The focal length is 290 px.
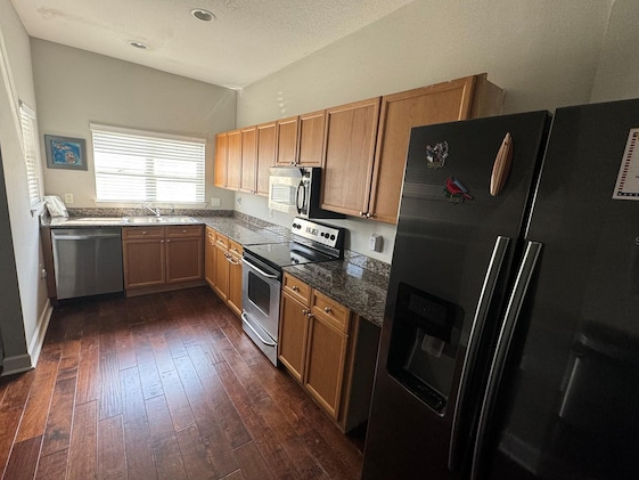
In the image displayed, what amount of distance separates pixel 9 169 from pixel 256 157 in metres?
1.96

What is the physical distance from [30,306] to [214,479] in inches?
82.8

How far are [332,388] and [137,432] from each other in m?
1.19

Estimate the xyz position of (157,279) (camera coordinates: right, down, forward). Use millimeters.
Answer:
(-2033, 501, 3651)

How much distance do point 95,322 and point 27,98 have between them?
2273mm

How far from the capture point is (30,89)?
2.92 m

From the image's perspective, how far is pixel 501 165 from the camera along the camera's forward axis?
0.84 m

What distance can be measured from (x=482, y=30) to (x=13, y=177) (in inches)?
128

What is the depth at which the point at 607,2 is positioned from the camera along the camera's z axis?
129 cm

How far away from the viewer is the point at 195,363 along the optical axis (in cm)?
240

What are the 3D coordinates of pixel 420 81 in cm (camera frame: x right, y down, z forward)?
(67, -106, 198)

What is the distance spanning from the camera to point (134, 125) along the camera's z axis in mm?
3746

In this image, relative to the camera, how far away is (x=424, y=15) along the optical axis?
1929 millimetres

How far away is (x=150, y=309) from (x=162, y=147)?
7.20 feet

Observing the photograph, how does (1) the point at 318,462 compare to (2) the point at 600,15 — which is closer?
(2) the point at 600,15

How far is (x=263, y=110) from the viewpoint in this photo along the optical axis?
3770 millimetres

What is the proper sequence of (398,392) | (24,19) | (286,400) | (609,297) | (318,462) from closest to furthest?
(609,297)
(398,392)
(318,462)
(286,400)
(24,19)

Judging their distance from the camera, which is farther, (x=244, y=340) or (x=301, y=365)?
(x=244, y=340)

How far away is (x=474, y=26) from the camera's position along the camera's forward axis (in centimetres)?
171

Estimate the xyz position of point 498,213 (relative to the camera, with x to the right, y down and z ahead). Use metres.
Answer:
(0.52, -0.08, 0.86)

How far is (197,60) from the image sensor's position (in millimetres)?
3296

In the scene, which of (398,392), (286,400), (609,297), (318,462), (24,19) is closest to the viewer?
(609,297)

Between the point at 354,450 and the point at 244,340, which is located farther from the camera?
the point at 244,340
